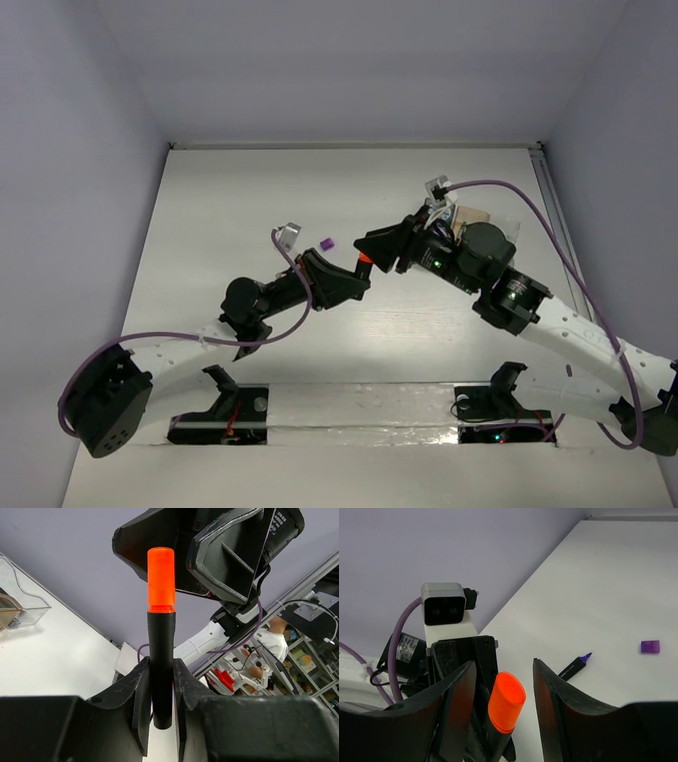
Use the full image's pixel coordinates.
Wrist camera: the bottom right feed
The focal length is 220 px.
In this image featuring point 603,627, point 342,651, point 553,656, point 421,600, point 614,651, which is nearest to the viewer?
point 421,600

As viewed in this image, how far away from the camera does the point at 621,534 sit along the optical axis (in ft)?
2.07

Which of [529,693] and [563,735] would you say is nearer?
[563,735]

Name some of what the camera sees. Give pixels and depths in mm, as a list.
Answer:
- orange cap (506, 702): 136 mm
- loose purple cap (650, 647): 409 mm
- uncapped purple-tipped marker (575, 664): 478 mm

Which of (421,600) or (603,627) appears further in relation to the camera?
(603,627)

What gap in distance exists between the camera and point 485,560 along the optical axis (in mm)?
711

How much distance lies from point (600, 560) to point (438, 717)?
0.67 metres

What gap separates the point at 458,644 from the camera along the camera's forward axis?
0.23 meters

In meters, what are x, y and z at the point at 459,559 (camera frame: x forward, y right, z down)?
(0.672, -0.148, -0.230)

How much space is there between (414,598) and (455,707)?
63.5 centimetres

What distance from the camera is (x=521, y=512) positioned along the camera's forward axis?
69.8 cm

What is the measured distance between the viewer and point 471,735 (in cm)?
18.0

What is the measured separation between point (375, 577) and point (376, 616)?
11.0 cm

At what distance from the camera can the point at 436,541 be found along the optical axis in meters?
0.62

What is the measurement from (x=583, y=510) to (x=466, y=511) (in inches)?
17.62

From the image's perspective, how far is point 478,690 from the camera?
210mm

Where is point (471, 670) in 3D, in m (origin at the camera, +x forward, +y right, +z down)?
(0.131, -0.022, 0.022)

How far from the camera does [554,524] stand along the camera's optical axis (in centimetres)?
77.3
